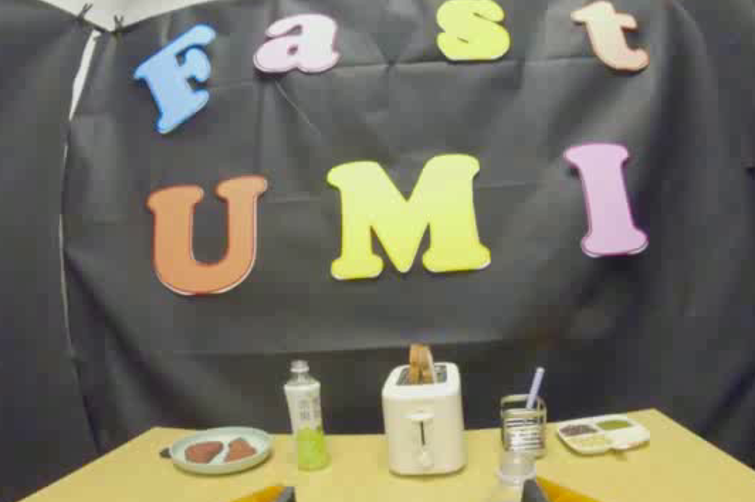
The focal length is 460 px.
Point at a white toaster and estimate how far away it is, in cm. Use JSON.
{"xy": [422, 404], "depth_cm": 67.6}
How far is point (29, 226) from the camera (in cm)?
88.7
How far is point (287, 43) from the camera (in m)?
1.013
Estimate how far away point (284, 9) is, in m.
1.021
